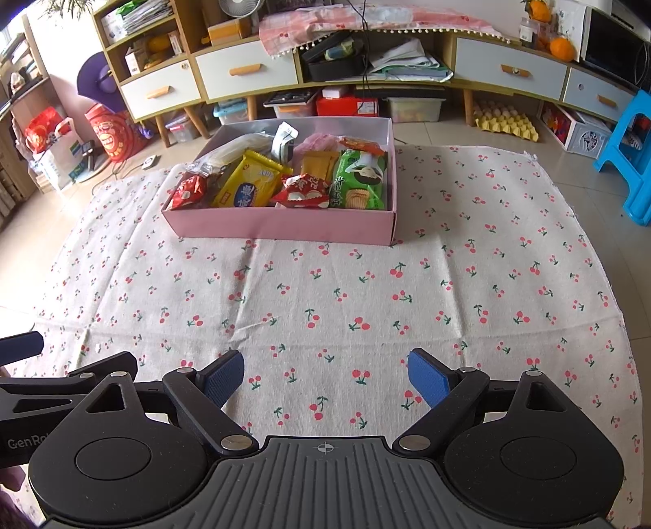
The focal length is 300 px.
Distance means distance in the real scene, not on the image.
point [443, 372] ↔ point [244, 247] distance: 25.7 centimeters
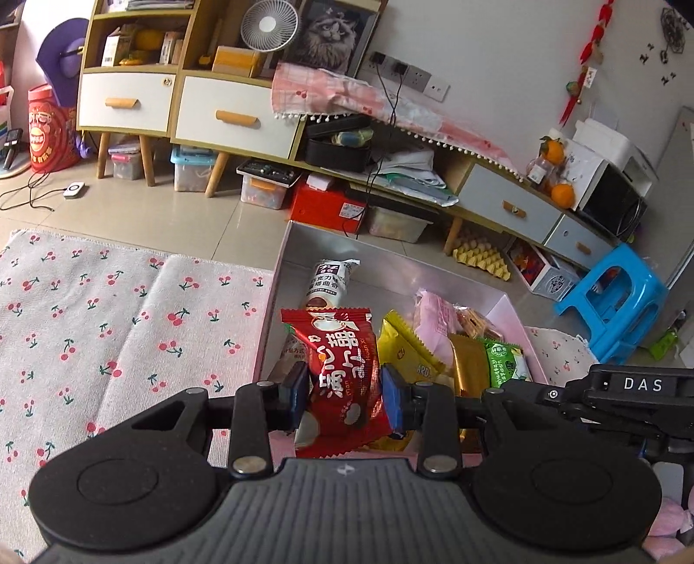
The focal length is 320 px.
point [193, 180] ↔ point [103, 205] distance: 31.4 centimeters
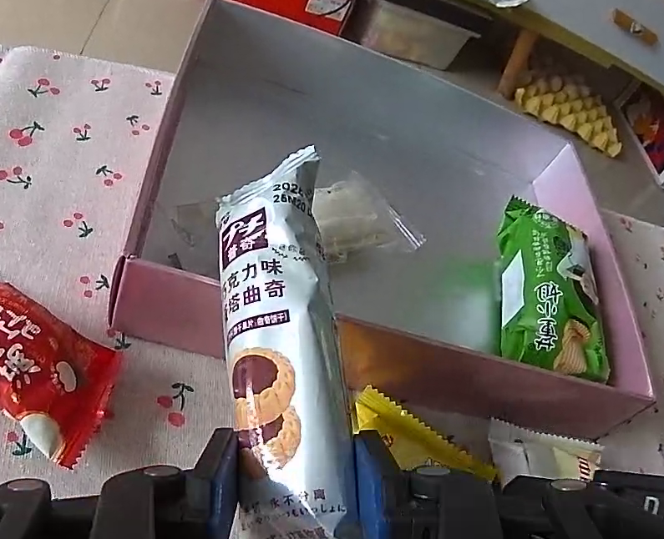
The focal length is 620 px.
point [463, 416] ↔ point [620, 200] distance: 107.2 centimeters
